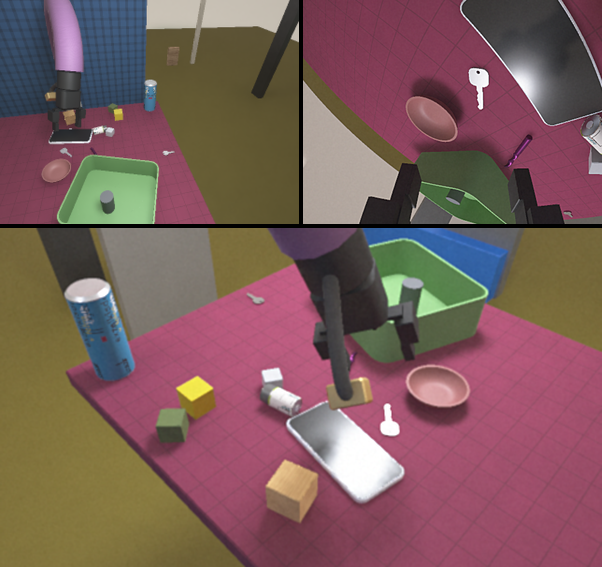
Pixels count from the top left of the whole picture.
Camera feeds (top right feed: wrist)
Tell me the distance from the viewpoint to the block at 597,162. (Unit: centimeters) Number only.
13.0
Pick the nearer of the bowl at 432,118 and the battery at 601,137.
battery
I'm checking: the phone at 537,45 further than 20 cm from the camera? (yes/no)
No
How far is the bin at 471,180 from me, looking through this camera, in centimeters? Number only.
22.7
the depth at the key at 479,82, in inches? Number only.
6.8
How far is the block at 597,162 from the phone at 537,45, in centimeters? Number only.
13.9
